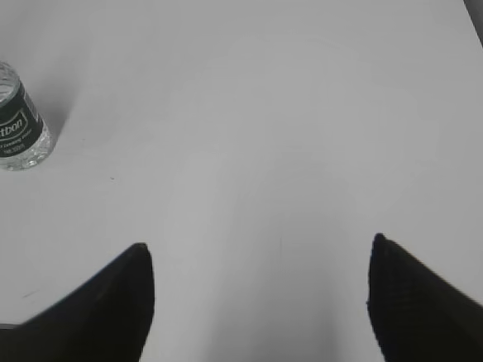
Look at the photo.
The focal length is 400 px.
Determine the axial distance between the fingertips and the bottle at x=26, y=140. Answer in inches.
9.9 inches.
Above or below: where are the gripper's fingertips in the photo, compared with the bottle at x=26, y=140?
Below.
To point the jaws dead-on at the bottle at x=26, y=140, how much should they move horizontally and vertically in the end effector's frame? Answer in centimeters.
20.4 centimeters to the left; 4.2 centimeters down.
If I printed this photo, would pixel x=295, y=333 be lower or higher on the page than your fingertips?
Lower.
